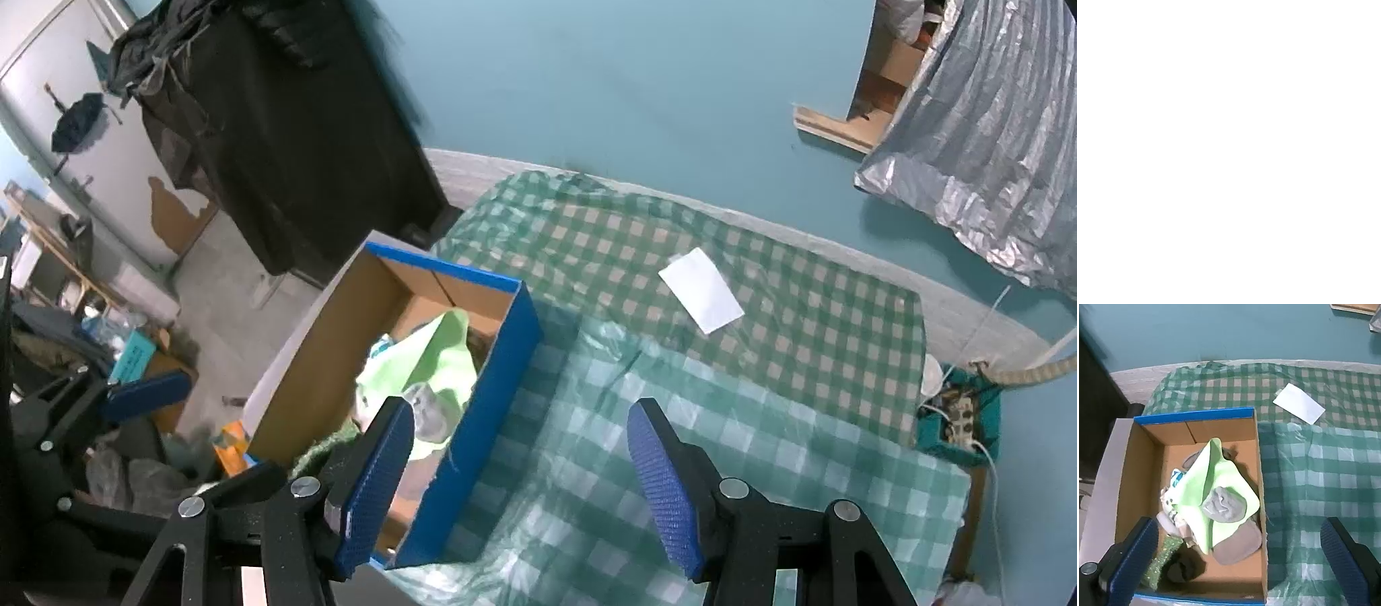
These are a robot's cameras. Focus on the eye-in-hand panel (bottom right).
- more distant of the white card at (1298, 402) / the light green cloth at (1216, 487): white card
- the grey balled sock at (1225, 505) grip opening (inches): 2.5
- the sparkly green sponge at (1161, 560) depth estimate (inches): 13.1
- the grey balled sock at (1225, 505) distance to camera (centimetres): 34.8
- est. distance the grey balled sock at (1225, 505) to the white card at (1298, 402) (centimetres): 67.1
